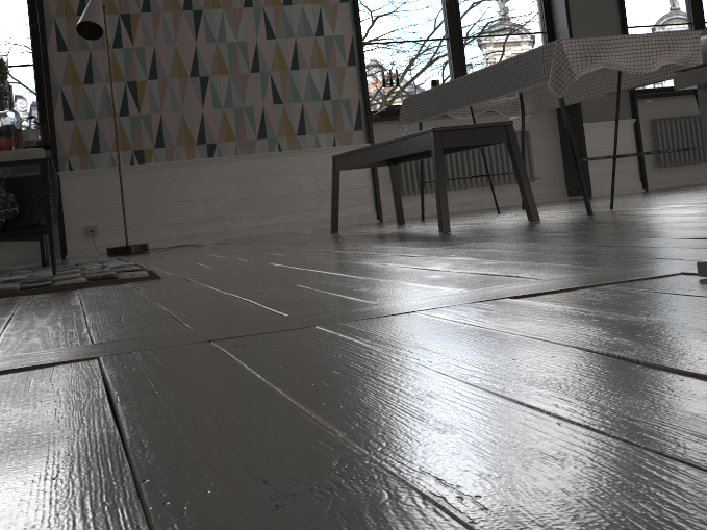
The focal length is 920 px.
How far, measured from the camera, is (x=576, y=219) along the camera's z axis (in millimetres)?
3952

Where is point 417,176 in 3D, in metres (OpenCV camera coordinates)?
(0.50, -0.70, 7.32)

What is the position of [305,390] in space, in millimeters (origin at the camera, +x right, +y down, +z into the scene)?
(-48, 123, 921)

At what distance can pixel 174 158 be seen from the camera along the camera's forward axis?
255 inches

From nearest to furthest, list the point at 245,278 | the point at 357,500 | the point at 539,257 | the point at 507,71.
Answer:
the point at 357,500
the point at 539,257
the point at 245,278
the point at 507,71

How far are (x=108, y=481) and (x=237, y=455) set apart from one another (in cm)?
10

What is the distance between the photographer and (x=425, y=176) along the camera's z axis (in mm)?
7273

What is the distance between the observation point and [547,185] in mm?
7718

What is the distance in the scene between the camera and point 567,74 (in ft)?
13.0

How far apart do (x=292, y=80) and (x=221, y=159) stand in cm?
80

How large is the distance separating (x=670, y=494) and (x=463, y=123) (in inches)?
279

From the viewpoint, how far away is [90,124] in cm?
629

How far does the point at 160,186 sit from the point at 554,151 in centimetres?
332

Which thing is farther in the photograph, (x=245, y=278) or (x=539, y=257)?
(x=245, y=278)

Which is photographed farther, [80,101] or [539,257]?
[80,101]

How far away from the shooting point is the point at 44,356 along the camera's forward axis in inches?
52.9

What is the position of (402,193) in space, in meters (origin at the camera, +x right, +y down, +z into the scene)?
(0.38, -0.56, 7.24)

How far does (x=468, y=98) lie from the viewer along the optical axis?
193 inches

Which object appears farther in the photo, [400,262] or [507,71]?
[507,71]

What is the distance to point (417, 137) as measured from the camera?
13.7ft

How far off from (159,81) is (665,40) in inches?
142

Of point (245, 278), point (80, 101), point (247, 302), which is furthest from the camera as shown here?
point (80, 101)

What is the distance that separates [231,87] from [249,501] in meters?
6.22
